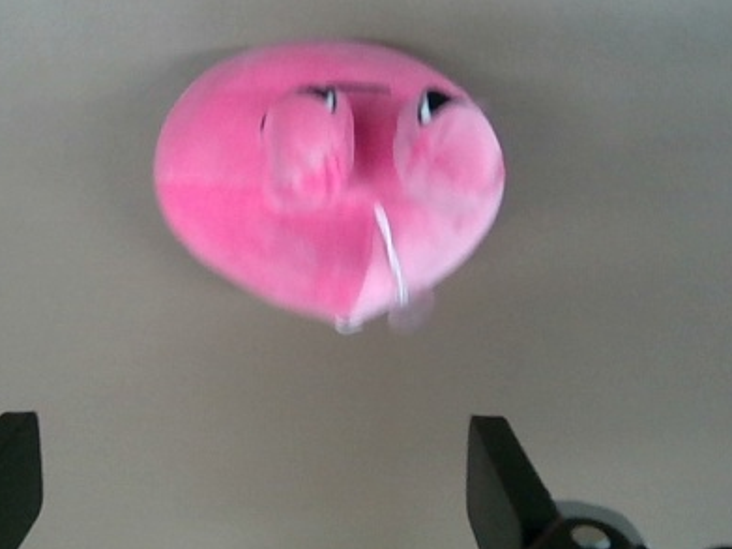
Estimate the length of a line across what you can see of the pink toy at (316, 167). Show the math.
Actual size ≈ 16.9 cm
Opposite edges: (181, 100), (474, 246)
Size in the image = √((474 − 181)² + (246 − 100)²) = 327 px
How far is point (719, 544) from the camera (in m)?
0.55
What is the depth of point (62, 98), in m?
0.45
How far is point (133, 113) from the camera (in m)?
0.46
